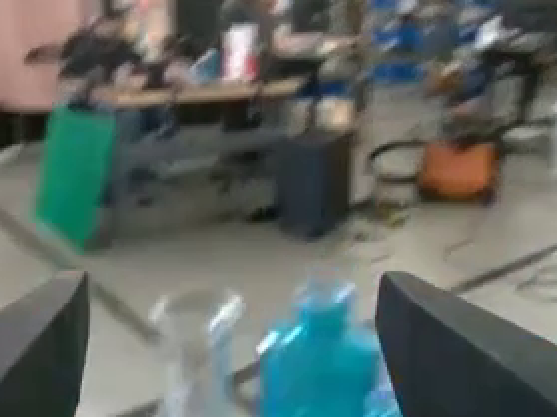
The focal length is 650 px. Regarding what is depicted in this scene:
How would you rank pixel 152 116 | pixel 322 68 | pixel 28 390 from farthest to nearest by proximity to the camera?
pixel 322 68, pixel 152 116, pixel 28 390

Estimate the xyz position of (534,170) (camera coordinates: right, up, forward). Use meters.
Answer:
(2.079, 0.321, 5.690)

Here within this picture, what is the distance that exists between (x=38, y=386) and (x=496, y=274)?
3635 mm

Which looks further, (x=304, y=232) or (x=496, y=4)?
(x=496, y=4)

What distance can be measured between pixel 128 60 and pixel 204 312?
3.595m

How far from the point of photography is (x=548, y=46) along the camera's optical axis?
18.143 feet

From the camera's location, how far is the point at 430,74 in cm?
580.8

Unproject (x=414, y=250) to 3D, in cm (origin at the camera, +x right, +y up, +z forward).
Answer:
(73.8, -23.0, 377.1)

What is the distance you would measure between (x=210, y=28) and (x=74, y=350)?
424.2 centimetres

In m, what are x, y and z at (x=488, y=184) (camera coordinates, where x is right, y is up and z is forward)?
(1.438, 0.173, 4.772)

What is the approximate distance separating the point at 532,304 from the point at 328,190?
1.250 meters

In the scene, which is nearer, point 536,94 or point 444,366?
point 444,366

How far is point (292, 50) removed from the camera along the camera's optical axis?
4.422 metres

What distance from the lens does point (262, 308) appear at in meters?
2.933

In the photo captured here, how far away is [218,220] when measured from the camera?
4087 mm

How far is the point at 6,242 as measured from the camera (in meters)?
3.483

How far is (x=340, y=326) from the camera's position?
0.329m

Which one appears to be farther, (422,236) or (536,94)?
(536,94)

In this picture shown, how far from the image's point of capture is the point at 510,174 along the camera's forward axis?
5.530 m

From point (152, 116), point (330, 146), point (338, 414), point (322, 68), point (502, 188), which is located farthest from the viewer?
point (502, 188)

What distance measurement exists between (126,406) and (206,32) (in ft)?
8.824

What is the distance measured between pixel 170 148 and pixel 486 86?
312.3 cm

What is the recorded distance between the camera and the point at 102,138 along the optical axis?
335.6 cm
